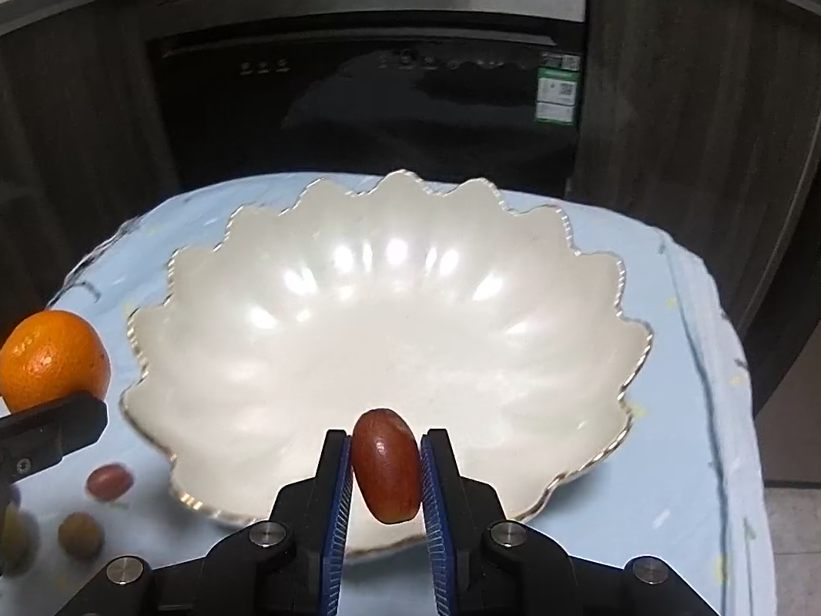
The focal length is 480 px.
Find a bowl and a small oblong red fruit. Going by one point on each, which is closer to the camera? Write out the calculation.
Bowl: pixel (300, 340), depth ~ 31.5 cm
Small oblong red fruit: pixel (386, 466), depth ~ 11.0 cm
Depths: 11.0 < 31.5
Answer: small oblong red fruit
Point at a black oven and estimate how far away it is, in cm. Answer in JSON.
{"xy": [378, 109], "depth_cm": 54.0}
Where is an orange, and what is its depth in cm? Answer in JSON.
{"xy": [52, 361], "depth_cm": 12.3}
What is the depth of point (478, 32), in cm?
44.2
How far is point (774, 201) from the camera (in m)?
0.434
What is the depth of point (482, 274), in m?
0.329
